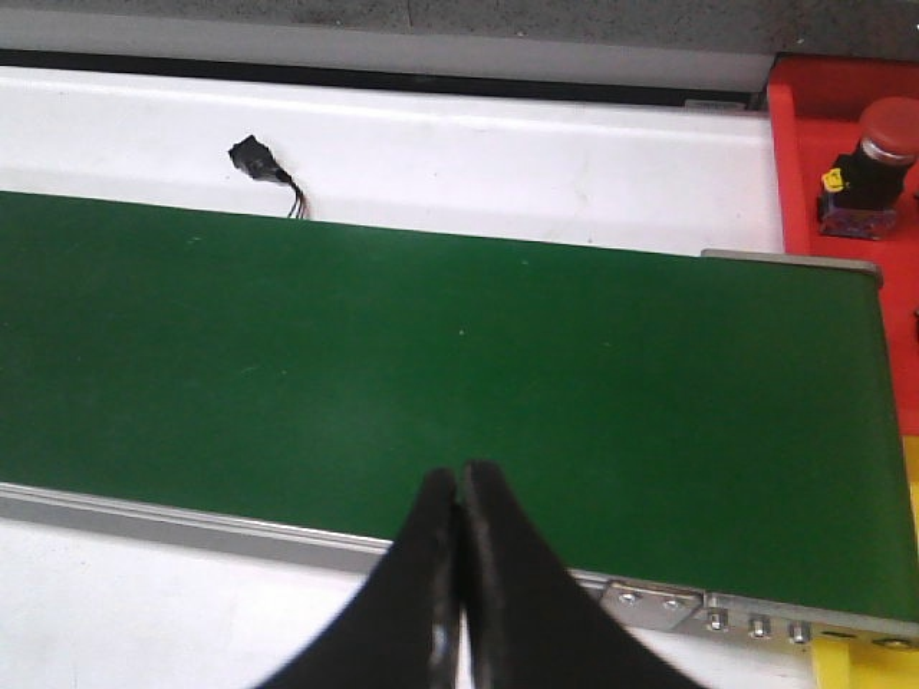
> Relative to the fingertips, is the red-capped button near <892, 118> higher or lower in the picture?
higher
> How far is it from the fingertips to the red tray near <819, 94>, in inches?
16.7
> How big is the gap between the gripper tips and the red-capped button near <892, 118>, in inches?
13.4
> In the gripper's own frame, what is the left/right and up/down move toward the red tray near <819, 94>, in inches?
right by 8.8, up by 2.1
